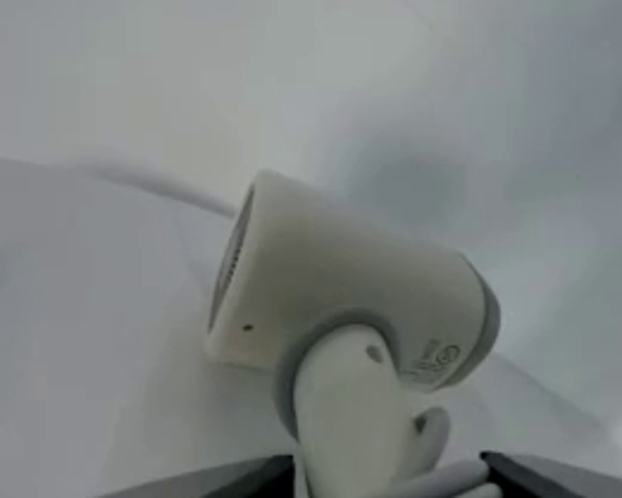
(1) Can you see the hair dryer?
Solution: yes
